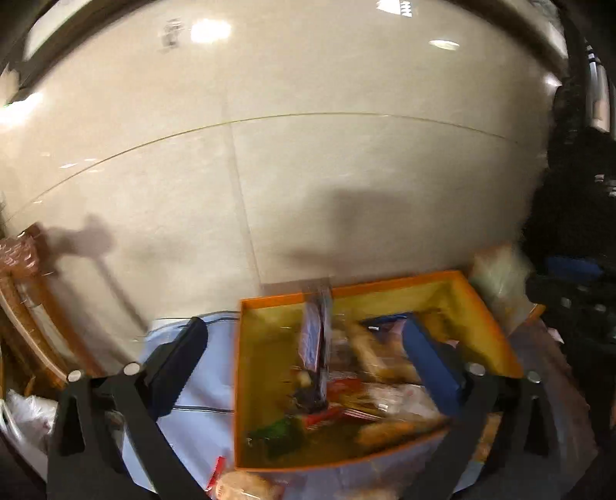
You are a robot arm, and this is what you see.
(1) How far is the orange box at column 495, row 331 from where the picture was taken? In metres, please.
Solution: The orange box at column 495, row 331 sits about 0.228 m away.
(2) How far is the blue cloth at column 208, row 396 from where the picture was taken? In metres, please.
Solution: The blue cloth at column 208, row 396 sits about 0.284 m away.
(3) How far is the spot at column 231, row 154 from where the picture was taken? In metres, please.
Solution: The spot at column 231, row 154 sits about 0.241 m away.
